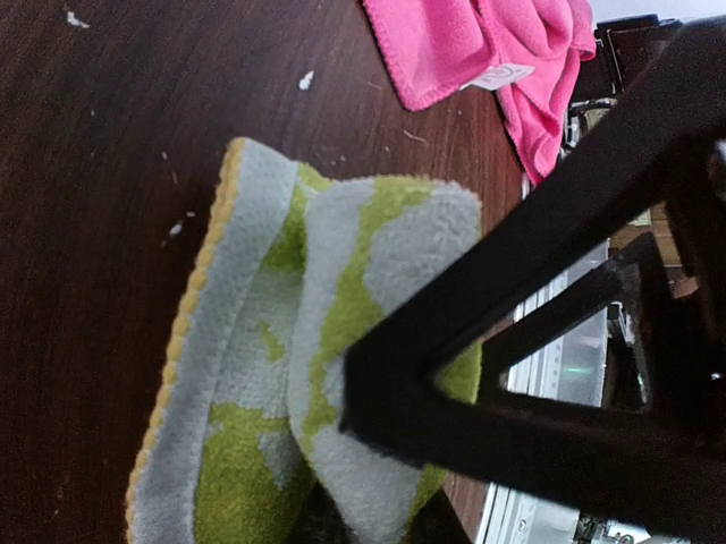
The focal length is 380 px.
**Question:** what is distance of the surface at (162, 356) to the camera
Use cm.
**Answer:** Around 7.4 cm.

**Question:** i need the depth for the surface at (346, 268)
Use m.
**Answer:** Around 0.067 m.

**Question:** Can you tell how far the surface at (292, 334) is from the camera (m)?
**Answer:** Around 0.076 m.

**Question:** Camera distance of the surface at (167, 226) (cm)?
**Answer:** Around 7.5 cm.

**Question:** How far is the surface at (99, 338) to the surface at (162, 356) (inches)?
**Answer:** Around 0.6 in.

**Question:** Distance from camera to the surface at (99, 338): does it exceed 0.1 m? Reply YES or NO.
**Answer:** NO.

